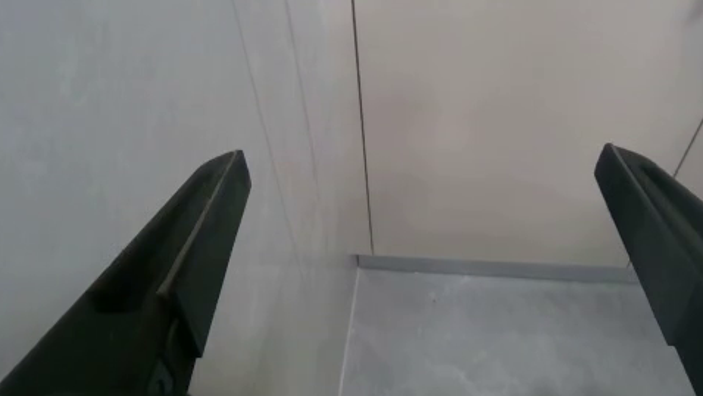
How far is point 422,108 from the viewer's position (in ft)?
1.759

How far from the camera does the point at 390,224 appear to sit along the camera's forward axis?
69.3 centimetres

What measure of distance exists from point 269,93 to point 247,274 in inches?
4.83

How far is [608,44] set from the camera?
454 millimetres

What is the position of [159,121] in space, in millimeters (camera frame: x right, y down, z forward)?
(-80, -32, 206)

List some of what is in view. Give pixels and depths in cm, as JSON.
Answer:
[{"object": "grey floor", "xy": [508, 356], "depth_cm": 71.1}]

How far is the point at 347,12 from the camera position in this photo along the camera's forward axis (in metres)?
0.470

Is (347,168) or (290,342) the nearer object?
(290,342)

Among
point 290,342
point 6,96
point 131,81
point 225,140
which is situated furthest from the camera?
point 290,342

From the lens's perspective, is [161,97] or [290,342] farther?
[290,342]

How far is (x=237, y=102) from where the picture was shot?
281mm

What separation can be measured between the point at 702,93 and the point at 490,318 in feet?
1.437

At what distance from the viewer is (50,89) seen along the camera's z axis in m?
0.149

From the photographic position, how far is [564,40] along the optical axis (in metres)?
0.456

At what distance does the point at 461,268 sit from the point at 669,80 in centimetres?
44.4

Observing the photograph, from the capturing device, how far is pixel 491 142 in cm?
56.1

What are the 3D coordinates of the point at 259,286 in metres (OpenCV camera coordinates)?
(-0.063, 0.061, 0.342)

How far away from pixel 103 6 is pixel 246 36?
0.125 m
